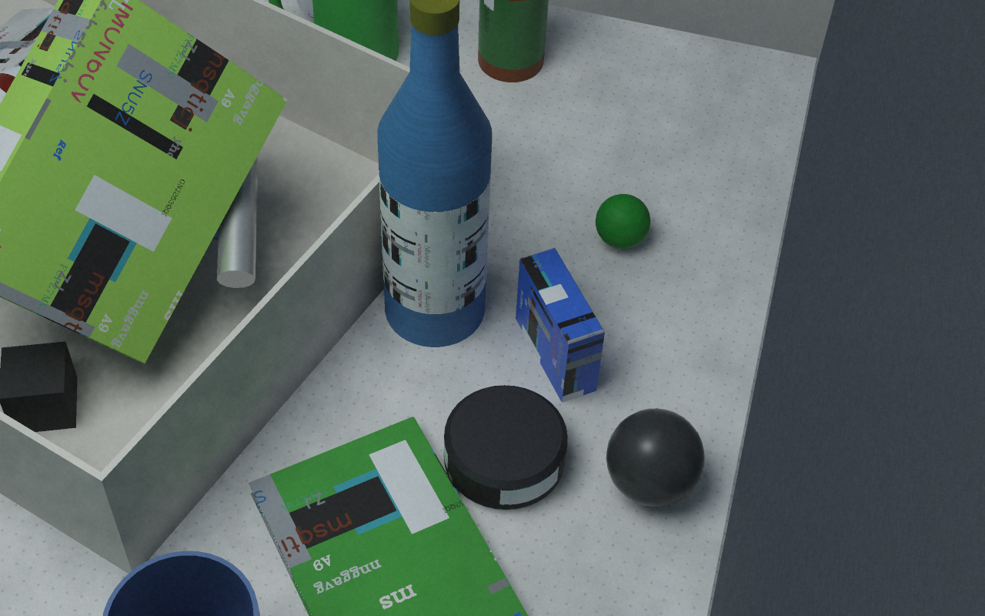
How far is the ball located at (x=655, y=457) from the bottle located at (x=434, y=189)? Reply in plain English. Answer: Around 9.0 in.
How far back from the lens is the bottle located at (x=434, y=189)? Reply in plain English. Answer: It's roughly 38.4 in from the lens.
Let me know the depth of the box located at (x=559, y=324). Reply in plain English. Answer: It's roughly 40.8 in from the lens.
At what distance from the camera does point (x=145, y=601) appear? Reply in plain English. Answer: 35.8 in from the camera.
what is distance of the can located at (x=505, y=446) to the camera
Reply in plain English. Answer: It's roughly 40.1 in from the lens.
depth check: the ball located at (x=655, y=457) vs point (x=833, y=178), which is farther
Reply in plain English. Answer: Point (x=833, y=178) is the more distant one.
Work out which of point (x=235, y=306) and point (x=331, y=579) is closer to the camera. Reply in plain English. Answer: It looks like point (x=331, y=579) is nearer.
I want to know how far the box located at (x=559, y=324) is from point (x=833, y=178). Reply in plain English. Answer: Just about 49.9 in.
